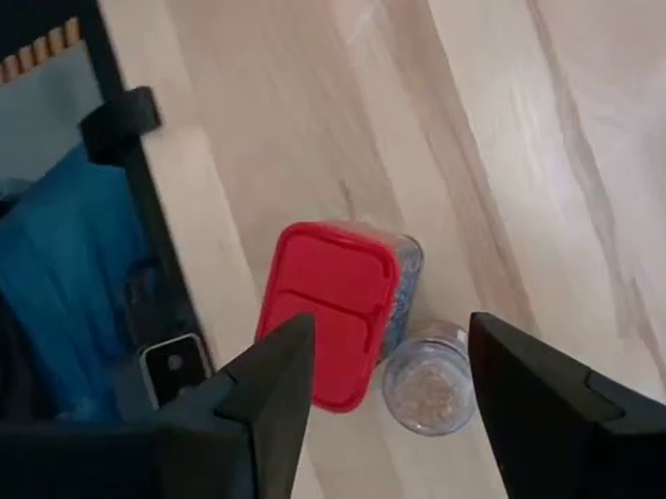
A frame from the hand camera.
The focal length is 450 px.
How far away is the red-lidded paprika box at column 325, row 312 from the hand's fingertips in cm? Format: JSON -> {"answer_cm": 5.9}
pointing line of jaws within 4 cm of the small round jar
Format: JSON -> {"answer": false}
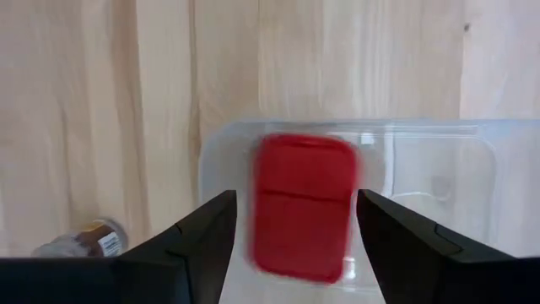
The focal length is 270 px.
How far away is the red spice box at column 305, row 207 from the hand's fingertips in cm? Format: JSON -> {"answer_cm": 1.3}
